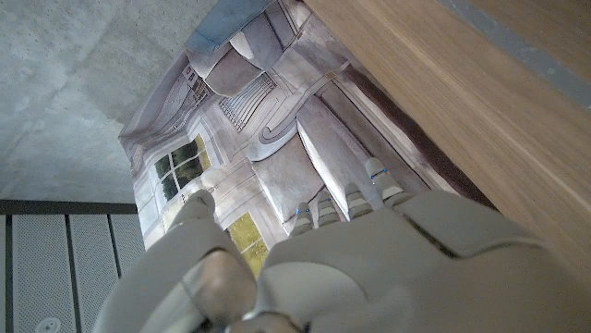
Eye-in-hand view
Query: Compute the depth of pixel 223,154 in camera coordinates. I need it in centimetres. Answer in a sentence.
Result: The camera is separated from pixel 223,154 by 64.2 cm.
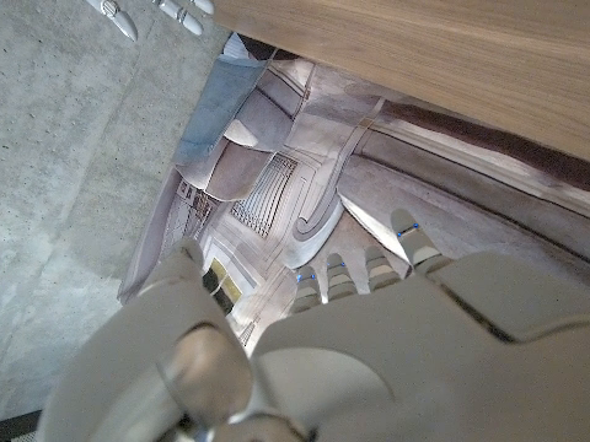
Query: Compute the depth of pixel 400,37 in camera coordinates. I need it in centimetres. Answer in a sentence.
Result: The camera is separated from pixel 400,37 by 38.6 cm.
